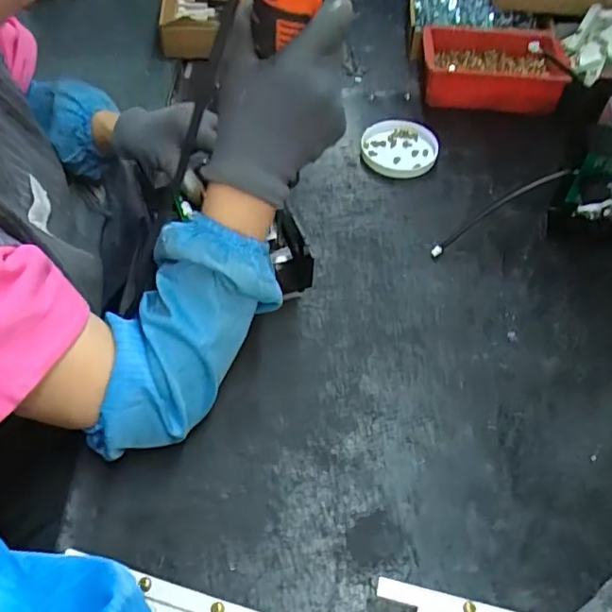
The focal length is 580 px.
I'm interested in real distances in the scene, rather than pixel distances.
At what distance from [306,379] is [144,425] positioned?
0.17 meters

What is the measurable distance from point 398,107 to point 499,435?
56.0 centimetres

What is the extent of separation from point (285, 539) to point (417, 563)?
4.30 inches

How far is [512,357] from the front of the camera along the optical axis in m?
0.59

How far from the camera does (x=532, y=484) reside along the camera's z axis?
1.669 ft

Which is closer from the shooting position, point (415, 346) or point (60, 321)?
point (60, 321)

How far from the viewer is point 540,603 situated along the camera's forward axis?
0.46 m

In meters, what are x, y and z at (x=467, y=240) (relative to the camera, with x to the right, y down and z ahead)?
(0.189, -0.077, 0.682)

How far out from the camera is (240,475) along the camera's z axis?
1.668 ft

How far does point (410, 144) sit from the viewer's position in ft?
2.68

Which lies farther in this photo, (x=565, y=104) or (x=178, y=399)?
(x=565, y=104)

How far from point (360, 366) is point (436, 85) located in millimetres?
483

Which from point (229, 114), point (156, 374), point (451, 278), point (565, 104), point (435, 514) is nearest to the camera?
point (229, 114)

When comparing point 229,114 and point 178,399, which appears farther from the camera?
point 178,399

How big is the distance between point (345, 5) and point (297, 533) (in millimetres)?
411

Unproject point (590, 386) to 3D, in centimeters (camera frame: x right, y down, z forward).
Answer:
(28.3, 8.0, 57.8)

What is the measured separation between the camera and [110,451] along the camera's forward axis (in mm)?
474

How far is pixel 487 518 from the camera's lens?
1.617ft

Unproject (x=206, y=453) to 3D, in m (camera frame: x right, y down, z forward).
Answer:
(-0.089, 0.132, 0.519)

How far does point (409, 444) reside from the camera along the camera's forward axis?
1.765 feet

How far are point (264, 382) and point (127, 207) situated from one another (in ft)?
1.20

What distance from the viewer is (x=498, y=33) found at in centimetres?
94.0

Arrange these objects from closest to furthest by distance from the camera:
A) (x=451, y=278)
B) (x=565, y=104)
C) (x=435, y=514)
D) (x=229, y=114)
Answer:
1. (x=229, y=114)
2. (x=435, y=514)
3. (x=451, y=278)
4. (x=565, y=104)
